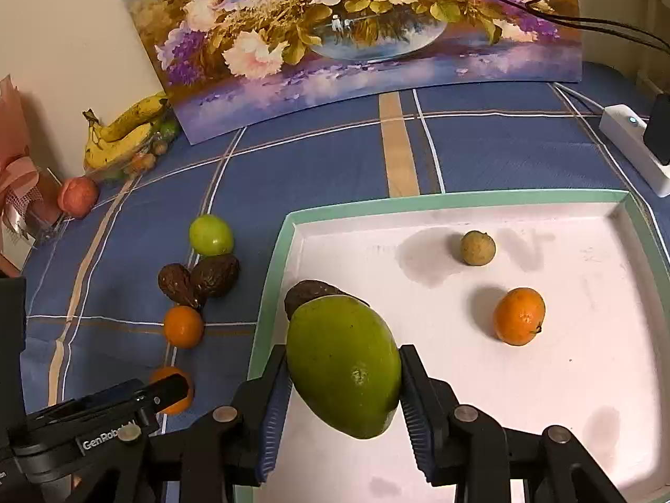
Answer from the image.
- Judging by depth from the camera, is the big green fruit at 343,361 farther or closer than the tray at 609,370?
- Closer.
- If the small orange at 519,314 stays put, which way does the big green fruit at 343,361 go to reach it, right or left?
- Right.
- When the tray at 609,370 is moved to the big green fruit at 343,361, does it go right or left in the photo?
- Left.
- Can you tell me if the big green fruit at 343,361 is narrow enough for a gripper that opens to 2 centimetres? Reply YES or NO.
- NO.
